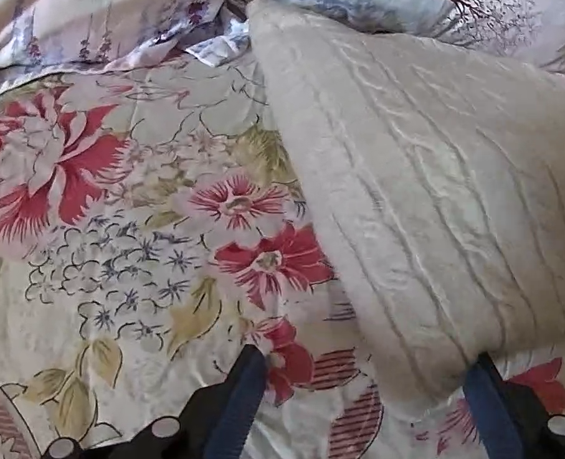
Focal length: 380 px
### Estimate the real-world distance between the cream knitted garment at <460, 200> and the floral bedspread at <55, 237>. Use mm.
155 mm

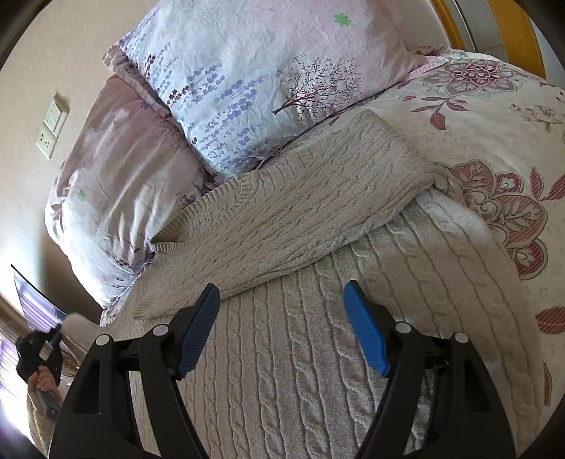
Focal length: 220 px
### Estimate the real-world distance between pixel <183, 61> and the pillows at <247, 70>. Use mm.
103 mm

